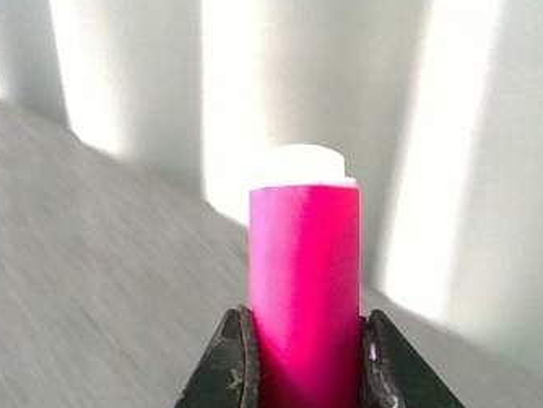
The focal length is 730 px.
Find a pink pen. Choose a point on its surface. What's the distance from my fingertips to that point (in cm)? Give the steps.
Where the fingertips would meet: at (291, 336), depth ≈ 10.0 cm
Pink pen: at (304, 199), depth ≈ 9.0 cm
Ahead = object depth − fingertip depth = 9.0 − 10.0 = -1.0 cm
Right of the fingertips ≈ 0.1 cm
Down from the fingertips ≈ -1.9 cm
Total distance = √(ahead² + right² + down²) = √((-1.0)² + 0.1² + (-1.9)²) = 2.1 cm
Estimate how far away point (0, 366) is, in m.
0.401
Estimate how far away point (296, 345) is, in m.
0.089
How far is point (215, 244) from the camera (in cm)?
50.6
